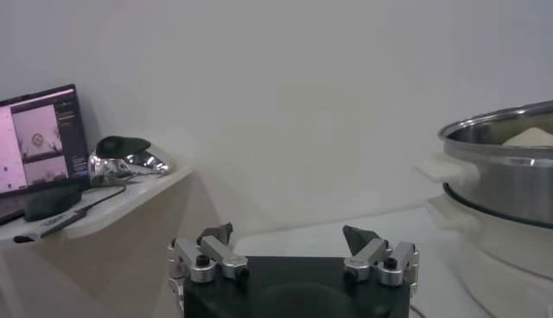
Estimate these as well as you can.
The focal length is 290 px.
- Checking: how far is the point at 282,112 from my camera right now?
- 650mm
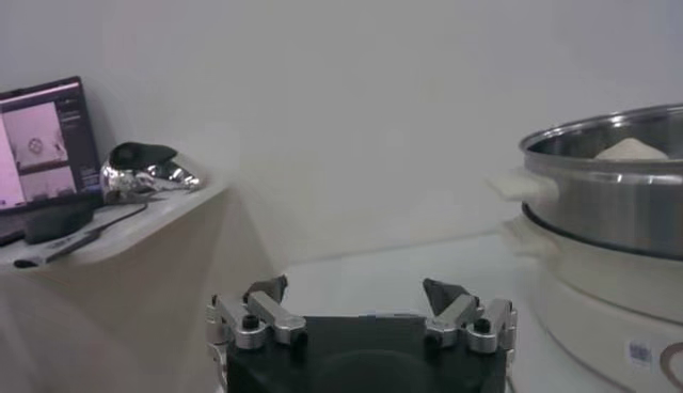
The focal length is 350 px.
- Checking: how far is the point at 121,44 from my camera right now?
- 659mm
